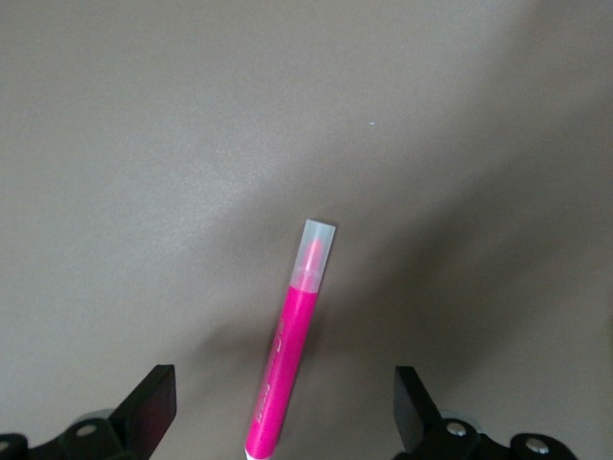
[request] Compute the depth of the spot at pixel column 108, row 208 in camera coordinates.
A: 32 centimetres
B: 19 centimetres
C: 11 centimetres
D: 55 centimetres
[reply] B: 19 centimetres
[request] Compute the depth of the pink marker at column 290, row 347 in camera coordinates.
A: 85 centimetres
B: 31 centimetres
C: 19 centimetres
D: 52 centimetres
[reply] C: 19 centimetres
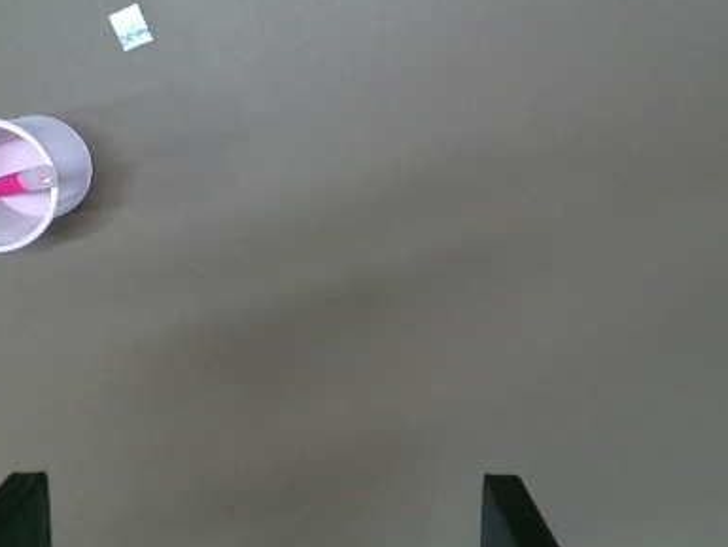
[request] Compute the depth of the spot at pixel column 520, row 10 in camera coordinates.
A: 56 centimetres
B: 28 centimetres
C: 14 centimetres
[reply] A: 56 centimetres
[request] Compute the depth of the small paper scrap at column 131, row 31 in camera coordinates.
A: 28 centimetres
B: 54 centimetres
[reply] B: 54 centimetres
